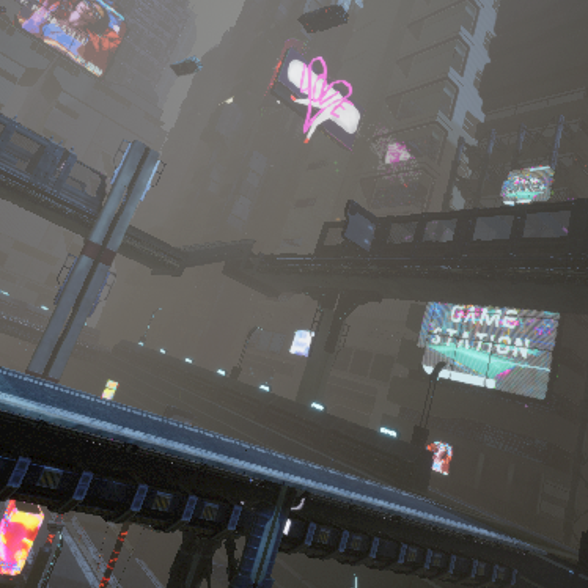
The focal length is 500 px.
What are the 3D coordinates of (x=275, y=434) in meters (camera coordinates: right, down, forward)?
(-1.40, 8.60, 33.54)

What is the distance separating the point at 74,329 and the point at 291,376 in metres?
29.4

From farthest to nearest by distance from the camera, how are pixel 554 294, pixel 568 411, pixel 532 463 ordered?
pixel 568 411 > pixel 532 463 > pixel 554 294

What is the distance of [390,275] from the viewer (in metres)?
32.8

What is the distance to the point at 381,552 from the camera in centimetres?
1653

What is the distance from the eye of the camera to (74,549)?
35596 mm

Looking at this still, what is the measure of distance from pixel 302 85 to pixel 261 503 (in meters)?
54.6

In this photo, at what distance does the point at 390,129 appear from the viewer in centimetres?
6051

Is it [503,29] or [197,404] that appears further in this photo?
[503,29]

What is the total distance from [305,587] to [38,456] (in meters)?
21.6

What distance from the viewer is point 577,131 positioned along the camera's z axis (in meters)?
39.3

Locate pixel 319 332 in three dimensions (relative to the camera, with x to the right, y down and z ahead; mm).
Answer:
(1670, 2525, 38411)

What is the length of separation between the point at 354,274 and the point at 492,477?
14800mm

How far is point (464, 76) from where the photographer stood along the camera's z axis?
5877 centimetres

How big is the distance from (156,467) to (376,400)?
1522 inches

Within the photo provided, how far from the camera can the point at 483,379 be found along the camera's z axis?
120 ft

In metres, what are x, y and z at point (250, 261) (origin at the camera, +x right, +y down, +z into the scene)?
(-3.98, -3.08, 43.72)

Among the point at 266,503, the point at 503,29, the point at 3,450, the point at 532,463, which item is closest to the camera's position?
the point at 3,450

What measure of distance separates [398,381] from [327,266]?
448 inches

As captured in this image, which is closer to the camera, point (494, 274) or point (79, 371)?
point (494, 274)

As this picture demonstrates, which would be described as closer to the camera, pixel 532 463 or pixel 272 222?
pixel 532 463

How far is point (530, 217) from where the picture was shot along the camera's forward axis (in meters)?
39.6

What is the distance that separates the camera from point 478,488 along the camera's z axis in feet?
114
